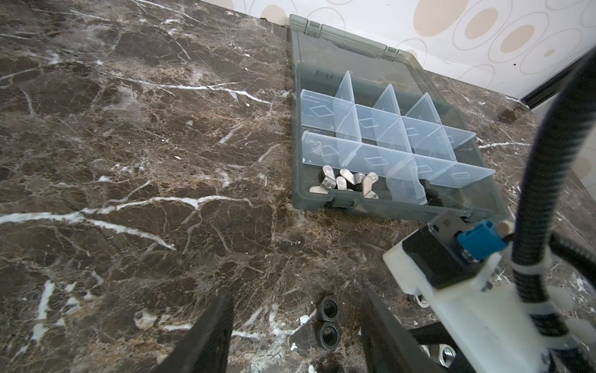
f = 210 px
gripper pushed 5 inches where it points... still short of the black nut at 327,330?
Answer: No.
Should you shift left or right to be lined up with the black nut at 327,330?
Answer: Right.
